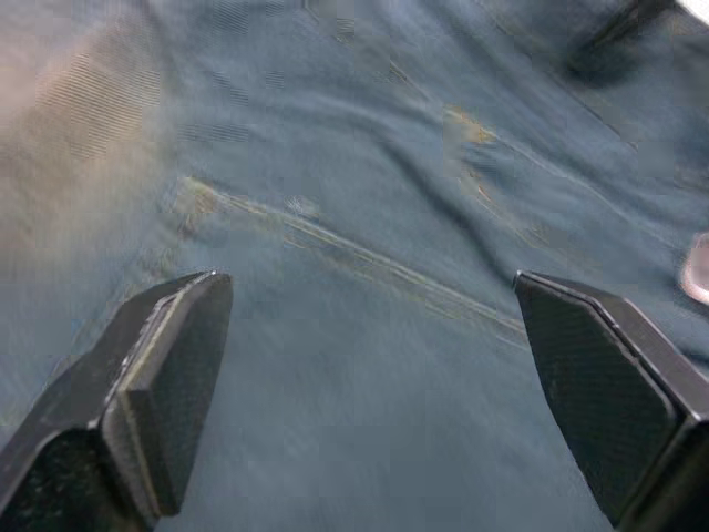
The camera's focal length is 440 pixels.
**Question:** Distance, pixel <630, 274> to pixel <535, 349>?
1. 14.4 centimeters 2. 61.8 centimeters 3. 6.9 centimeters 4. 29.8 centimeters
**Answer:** 1

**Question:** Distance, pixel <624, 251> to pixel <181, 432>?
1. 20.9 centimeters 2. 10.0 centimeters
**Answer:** 1

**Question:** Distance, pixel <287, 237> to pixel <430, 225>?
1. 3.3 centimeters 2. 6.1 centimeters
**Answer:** 2

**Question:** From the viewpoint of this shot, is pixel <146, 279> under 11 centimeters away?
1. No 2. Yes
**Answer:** 1

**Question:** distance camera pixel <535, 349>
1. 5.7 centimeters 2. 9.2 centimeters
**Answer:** 2

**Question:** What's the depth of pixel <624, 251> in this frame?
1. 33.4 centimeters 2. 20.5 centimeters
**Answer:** 2

